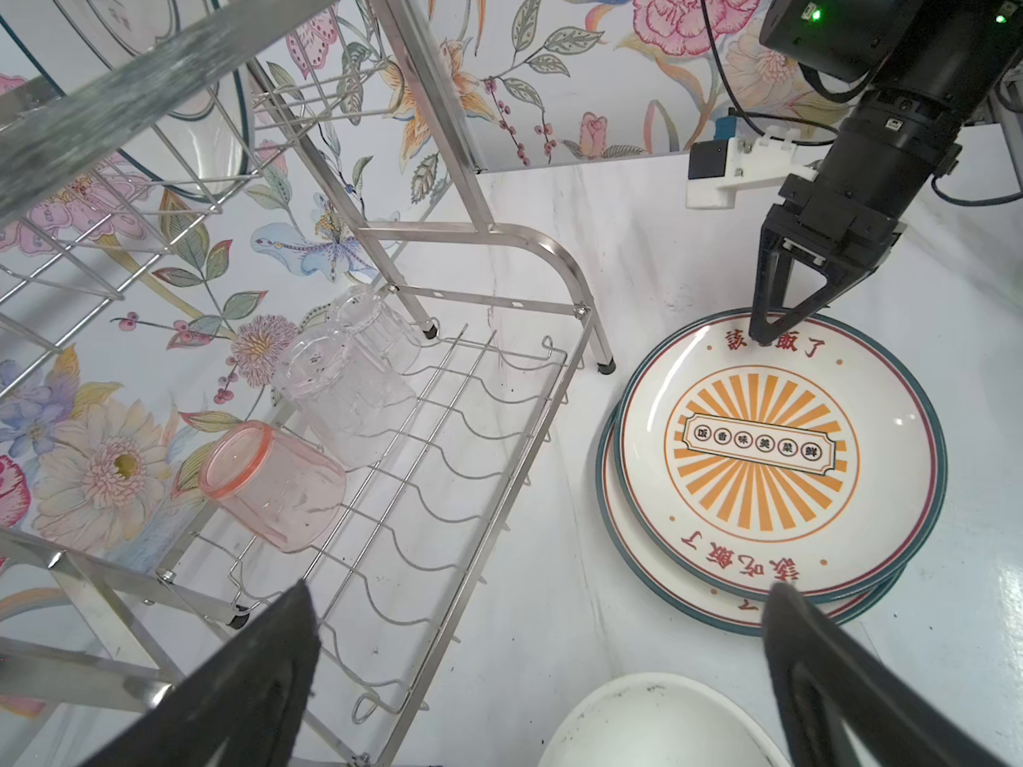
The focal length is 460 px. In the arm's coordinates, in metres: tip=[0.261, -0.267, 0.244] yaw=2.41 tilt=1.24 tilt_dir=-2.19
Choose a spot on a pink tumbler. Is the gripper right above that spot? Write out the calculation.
Pink tumbler: pixel (269, 477)
Going straight down, the gripper lands at: (649, 723)
Gap right in the image ≈ -0.234 m
Gap up in the image ≈ 0.133 m
Image right, in the arm's axes = (cos(yaw), sin(yaw)) = (cos(2.41), sin(2.41)) = (-0.744, 0.668)
Image up, in the arm's axes = (-sin(yaw), cos(yaw)) = (-0.668, -0.744)
Move = gap right * image right + gap up * image up = -0.234 * (-0.744, 0.668) + 0.133 * (-0.668, -0.744) = (0.085, -0.255) m
Target = tip + move = (0.261, -0.267) + (0.085, -0.255) = (0.346, -0.522) m
Length of the move = sqrt(0.085^2 + (-0.255)^2) = 0.269 m
Lined up (within 0.02 m)? 0.269 >= 0.02, so no
